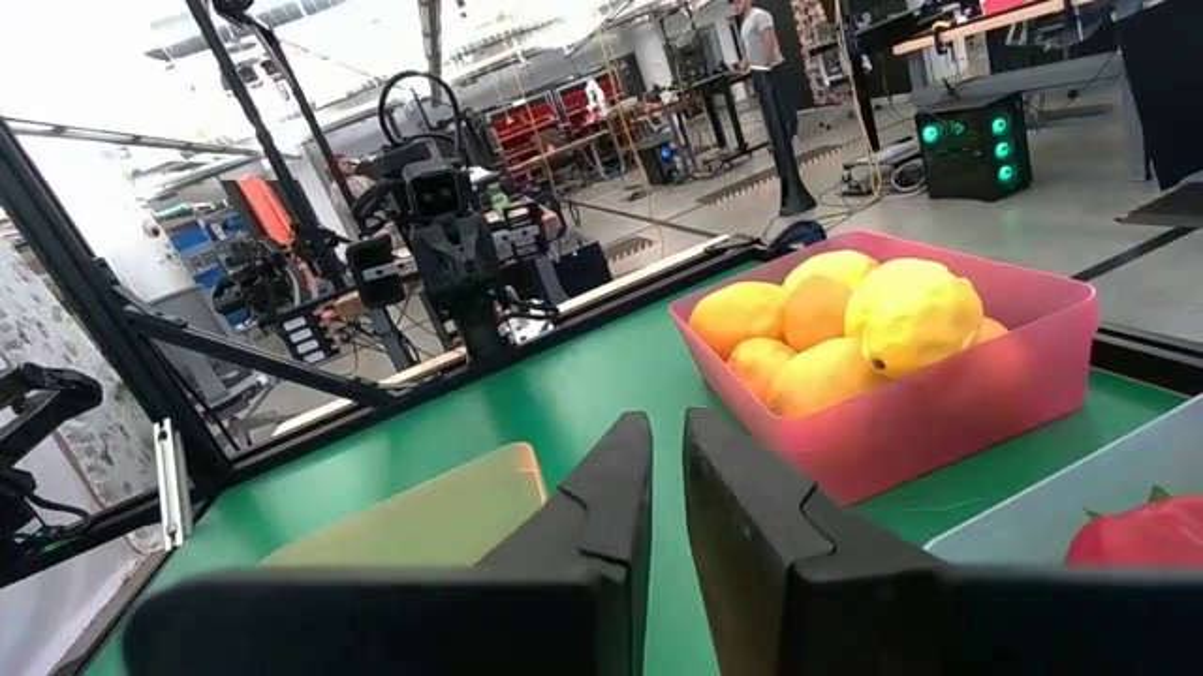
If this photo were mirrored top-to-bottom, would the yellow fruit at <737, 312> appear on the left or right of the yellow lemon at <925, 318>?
Left
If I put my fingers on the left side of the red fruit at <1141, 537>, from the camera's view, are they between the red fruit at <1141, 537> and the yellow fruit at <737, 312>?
Yes
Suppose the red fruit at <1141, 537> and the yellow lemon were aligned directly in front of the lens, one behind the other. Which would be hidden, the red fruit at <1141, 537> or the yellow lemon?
The yellow lemon
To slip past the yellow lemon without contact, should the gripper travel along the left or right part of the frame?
Left
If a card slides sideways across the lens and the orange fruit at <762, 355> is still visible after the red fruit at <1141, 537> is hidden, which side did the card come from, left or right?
Right
